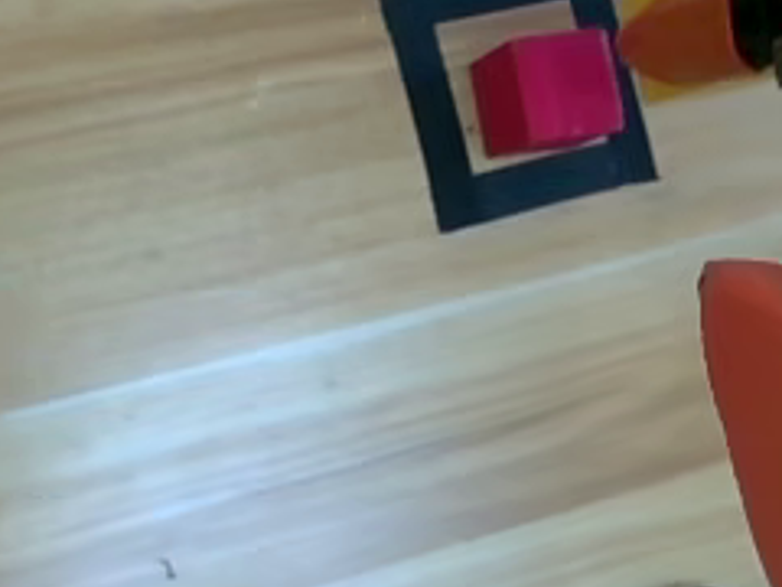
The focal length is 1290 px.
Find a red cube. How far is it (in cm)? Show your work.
Location: (542, 89)
Edge pixels: (478, 104), (616, 79)
Apparent size = sqrt((616 - 478)^2 + (104 - 79)^2) = 140 px
Real size: about 5.3 cm
Depth = focal length * real size / apparent size = 1290 * 5.3 / 140 = 48.8 cm
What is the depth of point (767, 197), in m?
0.545
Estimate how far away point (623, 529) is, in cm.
51.1
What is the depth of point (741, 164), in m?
0.544
